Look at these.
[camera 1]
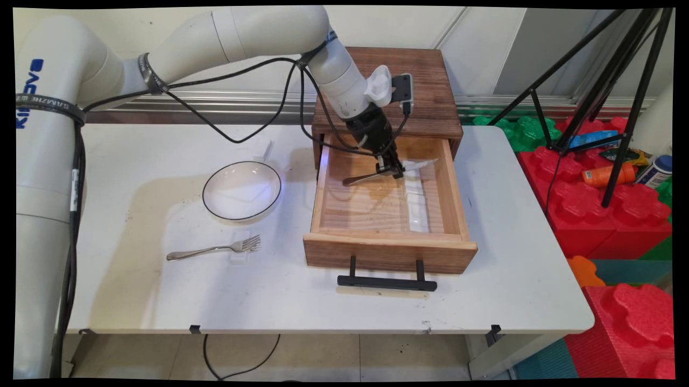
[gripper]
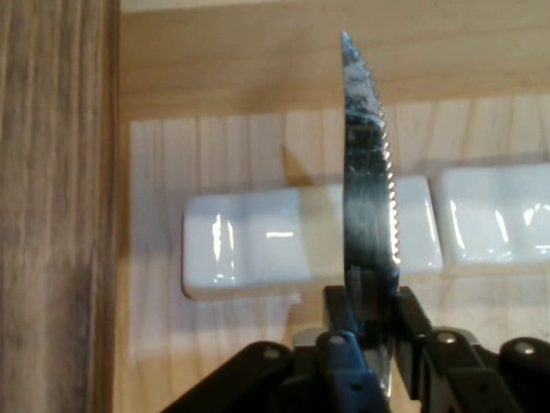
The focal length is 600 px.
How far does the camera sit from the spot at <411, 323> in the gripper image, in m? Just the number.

0.152

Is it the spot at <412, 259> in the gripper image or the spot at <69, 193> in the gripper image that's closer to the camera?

spot at <69, 193> in the gripper image

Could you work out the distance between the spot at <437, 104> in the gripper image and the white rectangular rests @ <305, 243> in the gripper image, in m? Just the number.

0.092

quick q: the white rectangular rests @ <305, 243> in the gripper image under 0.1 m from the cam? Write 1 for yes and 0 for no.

0

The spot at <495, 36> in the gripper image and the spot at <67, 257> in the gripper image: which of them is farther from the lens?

spot at <495, 36> in the gripper image

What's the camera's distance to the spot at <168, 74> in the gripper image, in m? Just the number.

0.238

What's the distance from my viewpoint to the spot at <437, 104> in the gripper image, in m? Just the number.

0.275

